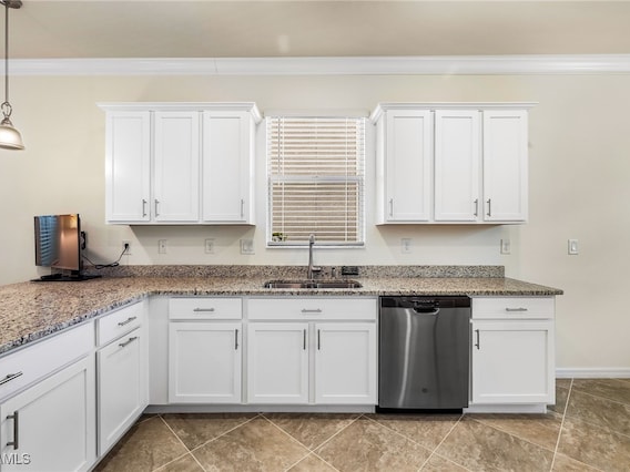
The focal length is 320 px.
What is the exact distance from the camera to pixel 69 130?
276 cm

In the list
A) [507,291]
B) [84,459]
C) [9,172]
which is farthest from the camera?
[9,172]

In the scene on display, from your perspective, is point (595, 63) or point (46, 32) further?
point (595, 63)

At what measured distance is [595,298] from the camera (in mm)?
2829

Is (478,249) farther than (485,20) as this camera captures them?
Yes

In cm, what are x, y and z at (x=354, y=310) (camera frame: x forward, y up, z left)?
(216, -51, -27)

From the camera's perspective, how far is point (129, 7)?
6.85ft

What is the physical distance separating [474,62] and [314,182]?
5.62ft

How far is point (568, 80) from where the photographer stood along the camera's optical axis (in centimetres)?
282

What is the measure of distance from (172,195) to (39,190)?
136 centimetres

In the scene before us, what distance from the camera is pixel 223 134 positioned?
8.01ft

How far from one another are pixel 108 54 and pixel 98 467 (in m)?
2.99

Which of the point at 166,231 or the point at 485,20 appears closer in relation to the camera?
the point at 485,20

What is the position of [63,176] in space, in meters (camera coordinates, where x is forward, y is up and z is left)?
(2.76, 0.52, 2.22)

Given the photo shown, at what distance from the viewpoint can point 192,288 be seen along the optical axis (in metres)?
2.17

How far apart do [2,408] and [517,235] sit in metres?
3.41

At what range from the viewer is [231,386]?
7.02ft

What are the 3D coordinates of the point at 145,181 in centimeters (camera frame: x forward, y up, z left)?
(242, 42, 131)

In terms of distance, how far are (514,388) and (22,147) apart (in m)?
3.66

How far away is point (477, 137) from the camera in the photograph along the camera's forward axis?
2.48 m

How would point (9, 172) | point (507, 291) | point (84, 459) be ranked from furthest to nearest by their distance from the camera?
point (9, 172), point (507, 291), point (84, 459)

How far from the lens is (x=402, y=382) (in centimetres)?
216

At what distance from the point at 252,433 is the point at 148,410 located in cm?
81
